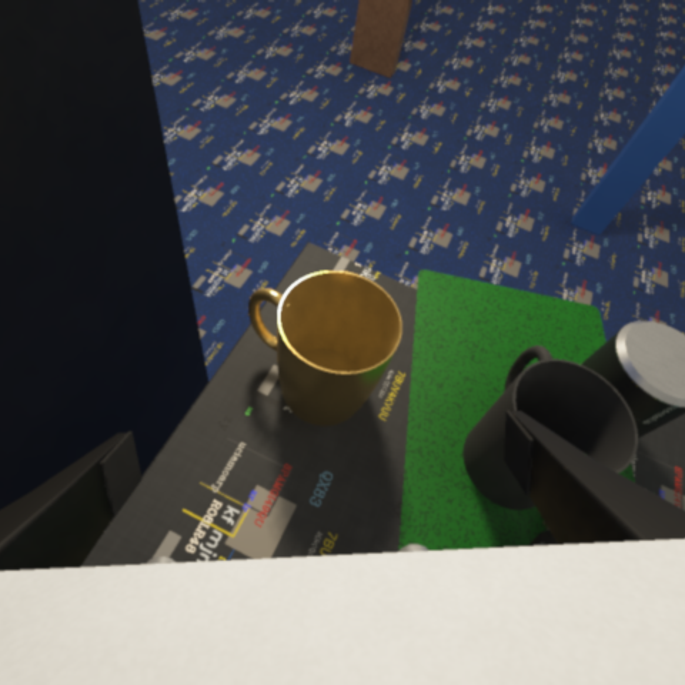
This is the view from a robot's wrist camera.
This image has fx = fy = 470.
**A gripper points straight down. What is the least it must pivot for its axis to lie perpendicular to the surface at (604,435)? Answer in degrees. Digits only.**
88

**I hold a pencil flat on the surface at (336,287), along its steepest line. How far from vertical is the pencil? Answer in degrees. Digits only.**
1

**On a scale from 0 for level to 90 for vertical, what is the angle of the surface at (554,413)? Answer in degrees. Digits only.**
88

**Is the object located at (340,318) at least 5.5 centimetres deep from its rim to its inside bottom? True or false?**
True.

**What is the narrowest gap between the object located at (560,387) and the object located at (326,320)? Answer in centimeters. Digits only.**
8.5

